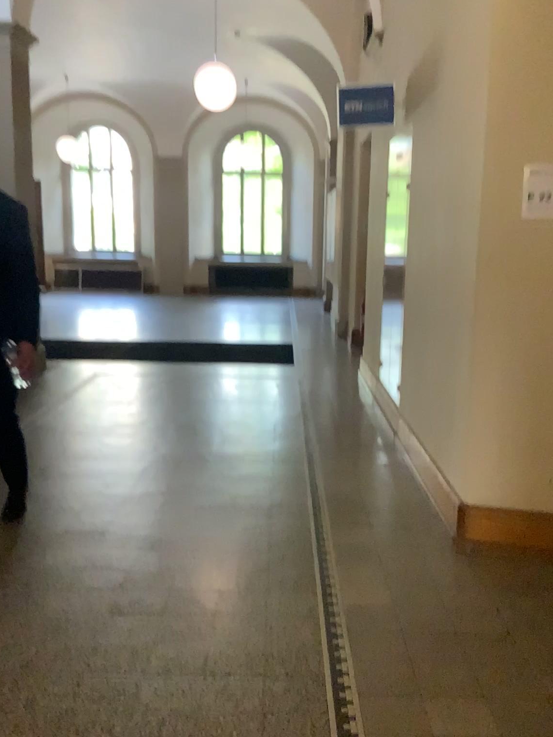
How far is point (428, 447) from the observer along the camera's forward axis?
4.64 metres

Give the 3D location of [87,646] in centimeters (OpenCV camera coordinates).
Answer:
(-66, 97, 271)

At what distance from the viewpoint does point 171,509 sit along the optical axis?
13.3 ft

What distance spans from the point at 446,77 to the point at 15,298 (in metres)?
2.41

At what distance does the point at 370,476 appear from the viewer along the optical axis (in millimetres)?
4608

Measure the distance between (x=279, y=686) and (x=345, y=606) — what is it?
0.61 metres

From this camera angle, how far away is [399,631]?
283 cm

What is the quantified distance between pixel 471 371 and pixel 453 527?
745mm

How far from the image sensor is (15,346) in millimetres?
3341

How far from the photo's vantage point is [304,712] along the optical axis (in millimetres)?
2348

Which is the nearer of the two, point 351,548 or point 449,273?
point 351,548

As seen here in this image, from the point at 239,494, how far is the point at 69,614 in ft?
4.86

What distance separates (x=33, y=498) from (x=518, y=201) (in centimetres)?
283

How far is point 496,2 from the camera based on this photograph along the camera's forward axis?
10.8 ft

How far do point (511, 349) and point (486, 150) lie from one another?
34.8 inches

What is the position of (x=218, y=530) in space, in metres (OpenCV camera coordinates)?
(-0.28, 0.79, 3.78)

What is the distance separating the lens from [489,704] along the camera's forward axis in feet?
7.85

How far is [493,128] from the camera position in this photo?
11.0ft

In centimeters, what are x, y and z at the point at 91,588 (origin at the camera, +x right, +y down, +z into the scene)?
(-75, 89, 315)
